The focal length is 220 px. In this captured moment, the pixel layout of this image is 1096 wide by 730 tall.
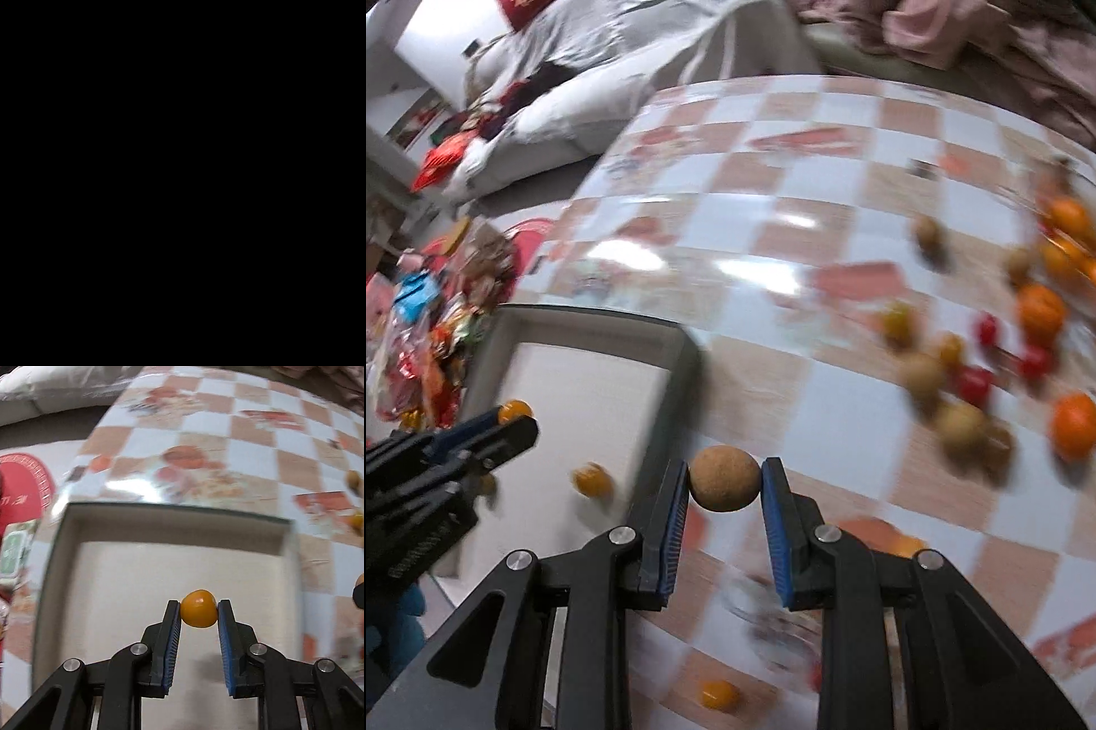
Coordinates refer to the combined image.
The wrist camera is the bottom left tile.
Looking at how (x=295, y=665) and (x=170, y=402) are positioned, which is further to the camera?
(x=170, y=402)

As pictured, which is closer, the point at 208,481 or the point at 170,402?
the point at 208,481

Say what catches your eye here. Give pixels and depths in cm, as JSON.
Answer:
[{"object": "white tray", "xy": [287, 534], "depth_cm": 19.0}, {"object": "small yellow-orange fruit", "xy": [198, 608], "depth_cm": 11.1}]

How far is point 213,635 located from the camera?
0.564ft

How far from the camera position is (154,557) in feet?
0.654

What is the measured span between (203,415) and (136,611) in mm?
282

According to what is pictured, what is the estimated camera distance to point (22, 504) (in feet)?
1.528

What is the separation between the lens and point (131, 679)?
0.209 feet

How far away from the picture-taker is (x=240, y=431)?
0.897 ft

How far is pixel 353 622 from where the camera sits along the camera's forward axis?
172 mm

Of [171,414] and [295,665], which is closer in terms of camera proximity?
[295,665]

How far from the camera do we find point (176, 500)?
226 millimetres

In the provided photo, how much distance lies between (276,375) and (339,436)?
0.550 meters

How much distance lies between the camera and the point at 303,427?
28.7cm

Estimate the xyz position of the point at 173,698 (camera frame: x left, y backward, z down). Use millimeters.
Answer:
(9, -150, 122)

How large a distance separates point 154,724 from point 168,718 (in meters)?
0.013

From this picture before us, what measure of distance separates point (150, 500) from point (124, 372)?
893 mm

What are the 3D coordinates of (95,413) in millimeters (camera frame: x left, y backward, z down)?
(547, -1118, -823)
